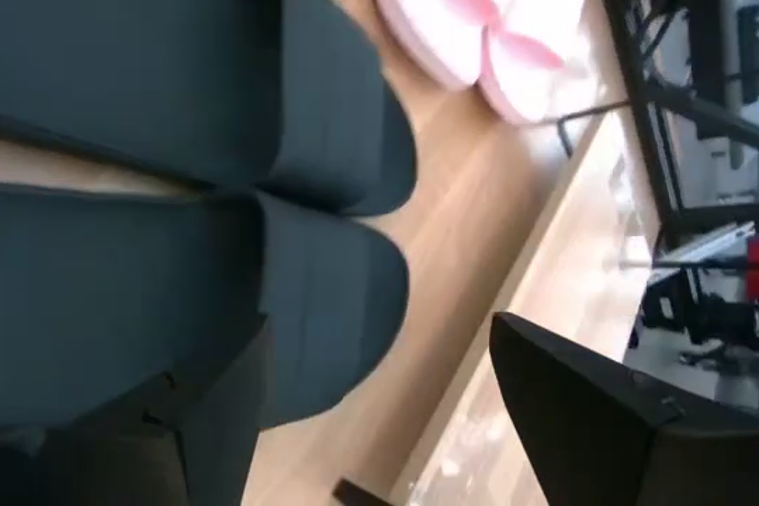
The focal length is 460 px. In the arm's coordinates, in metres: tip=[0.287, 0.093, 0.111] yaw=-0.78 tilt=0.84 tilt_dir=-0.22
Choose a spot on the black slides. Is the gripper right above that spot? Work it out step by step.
Black slides: pixel (104, 281)
Going straight down, the gripper lands at: (211, 316)
Error right in the picture ~ -0.035 m
Error up in the picture ~ 0.014 m
Picture right, in the arm's axes = (cos(yaw), sin(yaw)) = (cos(-0.78), sin(-0.78)) = (0.711, -0.703)
Picture up, in the arm's axes = (-sin(yaw), cos(yaw)) = (0.703, 0.711)
Move = error right * picture right + error up * picture up = -0.035 * (0.711, -0.703) + 0.014 * (0.703, 0.711) = (-0.015, 0.035) m
Goal = tip + move = (0.287, 0.093) + (-0.015, 0.035) = (0.272, 0.128) m
Length of the move = sqrt((-0.015)**2 + 0.035**2) = 0.038 m
Lined up (within 0.02 m)? 0.038 >= 0.02, so no
